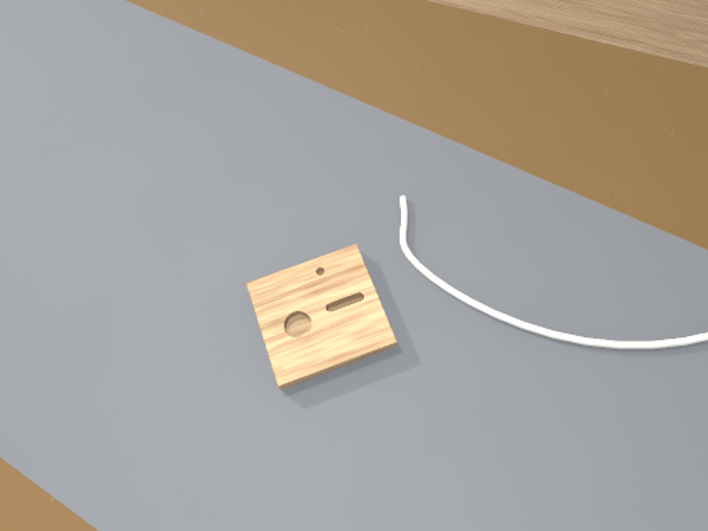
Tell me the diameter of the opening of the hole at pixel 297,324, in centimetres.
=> 1.6 centimetres
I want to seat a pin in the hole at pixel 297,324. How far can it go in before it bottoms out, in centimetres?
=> 0.6 centimetres
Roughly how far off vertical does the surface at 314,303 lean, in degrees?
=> 90°
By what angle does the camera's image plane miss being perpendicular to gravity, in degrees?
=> 24°
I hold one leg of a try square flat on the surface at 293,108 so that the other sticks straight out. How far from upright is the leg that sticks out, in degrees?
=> 0°
